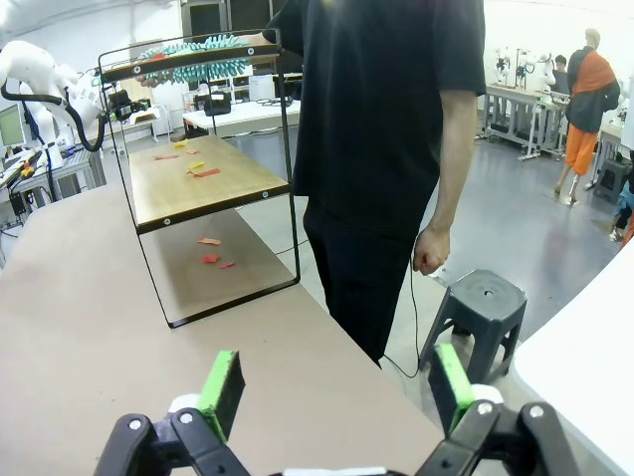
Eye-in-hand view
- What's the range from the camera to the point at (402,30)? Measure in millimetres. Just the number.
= 467
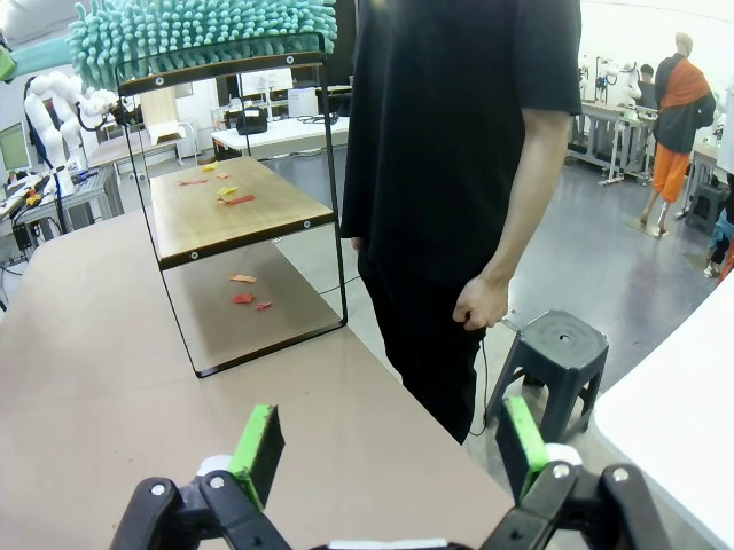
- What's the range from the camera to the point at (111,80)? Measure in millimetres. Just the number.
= 304
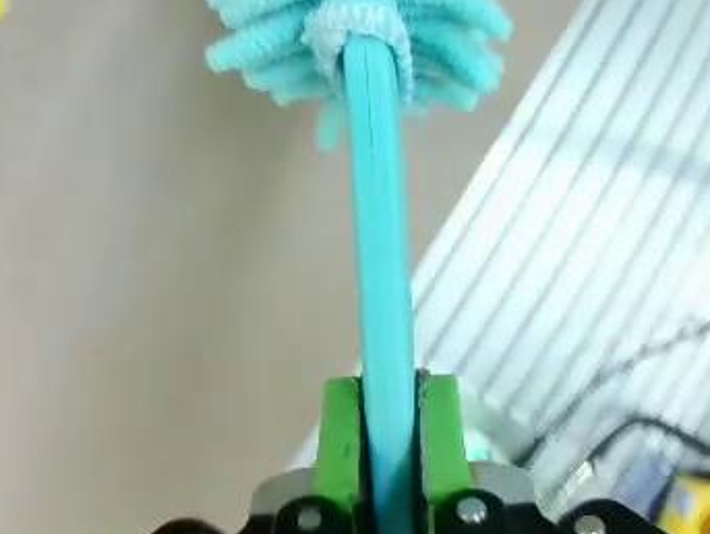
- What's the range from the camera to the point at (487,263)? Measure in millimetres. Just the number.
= 568
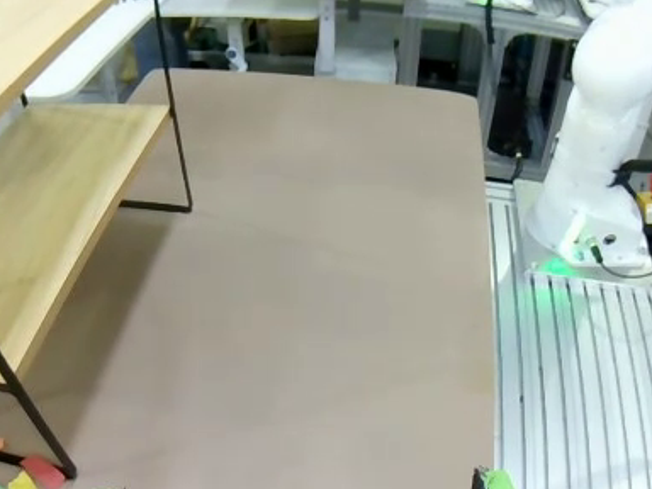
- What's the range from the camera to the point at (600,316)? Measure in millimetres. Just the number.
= 891
